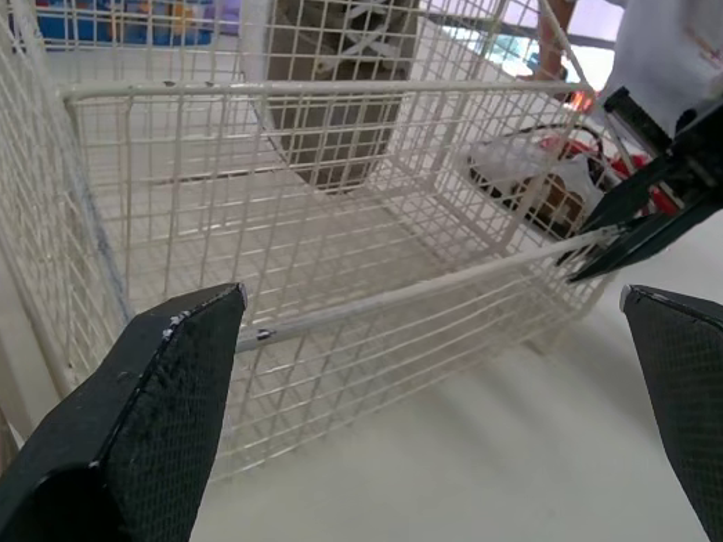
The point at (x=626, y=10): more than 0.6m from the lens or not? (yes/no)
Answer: Yes
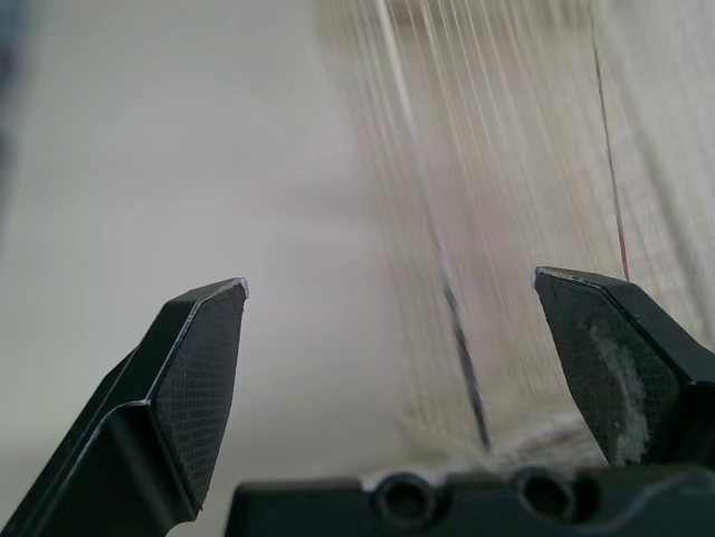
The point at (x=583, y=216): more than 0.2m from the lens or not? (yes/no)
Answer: Yes
